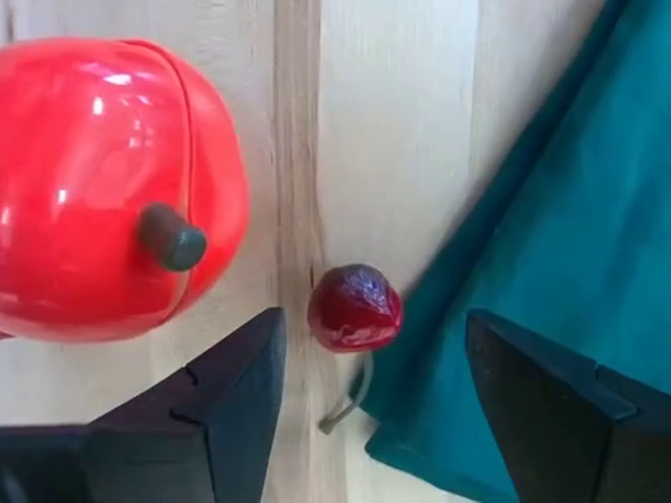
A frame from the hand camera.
The dark green mat near [625, 211] lies at a distance from the dark red cherry near [354, 308] of about 8 centimetres.
Comparing the dark green mat near [625, 211] with the surface at [589, 470], the object at greater depth is the dark green mat near [625, 211].
The surface at [432, 118] appears at a camera distance of 13 centimetres.
The vector from the surface at [515, 358] to the surface at [432, 118] has a length of 7 centimetres.
